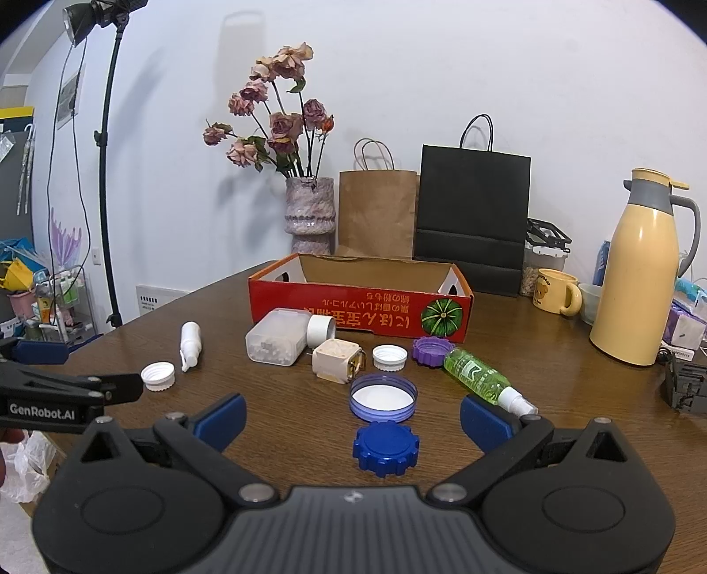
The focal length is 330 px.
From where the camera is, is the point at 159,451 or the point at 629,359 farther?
the point at 629,359

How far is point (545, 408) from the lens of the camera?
31.1 centimetres

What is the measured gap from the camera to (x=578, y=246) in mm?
717

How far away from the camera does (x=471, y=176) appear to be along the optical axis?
2.148 feet

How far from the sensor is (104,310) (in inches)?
55.87

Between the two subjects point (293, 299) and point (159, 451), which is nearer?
point (159, 451)

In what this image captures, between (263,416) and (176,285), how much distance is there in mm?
1101

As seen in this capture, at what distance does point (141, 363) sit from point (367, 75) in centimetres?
86.9

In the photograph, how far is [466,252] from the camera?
2.333 ft

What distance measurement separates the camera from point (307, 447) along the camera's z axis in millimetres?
262

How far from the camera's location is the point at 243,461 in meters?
0.240

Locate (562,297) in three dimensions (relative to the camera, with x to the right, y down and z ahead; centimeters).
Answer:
(43.4, -4.4, 59.1)

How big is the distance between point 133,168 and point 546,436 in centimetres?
155.6

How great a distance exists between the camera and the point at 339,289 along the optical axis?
46.0 cm

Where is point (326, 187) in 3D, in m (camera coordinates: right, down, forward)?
(-0.074, -0.331, 0.779)

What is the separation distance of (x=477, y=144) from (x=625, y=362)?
0.622 m

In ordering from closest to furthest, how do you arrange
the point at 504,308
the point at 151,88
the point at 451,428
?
the point at 451,428 < the point at 504,308 < the point at 151,88

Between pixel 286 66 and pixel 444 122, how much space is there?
431mm

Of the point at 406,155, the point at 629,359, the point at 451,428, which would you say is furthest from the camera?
the point at 406,155

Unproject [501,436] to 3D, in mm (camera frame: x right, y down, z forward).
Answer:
(47, 38, 94)

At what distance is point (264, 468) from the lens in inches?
9.25

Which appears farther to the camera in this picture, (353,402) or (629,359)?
(629,359)
